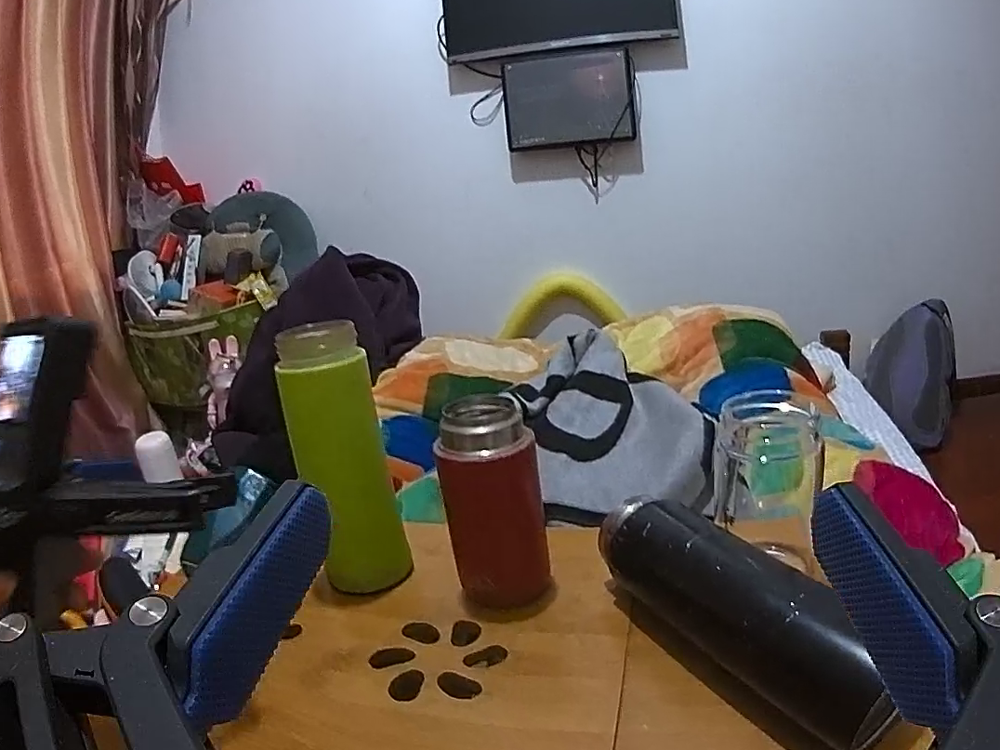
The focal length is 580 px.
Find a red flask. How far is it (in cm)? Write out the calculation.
Pixel: (493, 502)
Endpoints: (444, 510), (542, 498)
Span in pixels = √((542 - 444)² + (510 - 498)²) = 99 px
Real span ≈ 5.9 cm
Depth = focal length · real span / span in pixels = 580 · 5.9 / 99 = 34.6 cm
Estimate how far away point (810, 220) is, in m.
1.745
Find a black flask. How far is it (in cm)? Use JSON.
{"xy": [752, 625], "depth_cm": 22.9}
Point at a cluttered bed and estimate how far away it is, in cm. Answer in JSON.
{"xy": [672, 361], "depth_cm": 100.9}
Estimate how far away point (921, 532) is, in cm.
47.8
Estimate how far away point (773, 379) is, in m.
0.859
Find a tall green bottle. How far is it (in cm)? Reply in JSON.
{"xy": [342, 465], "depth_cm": 33.7}
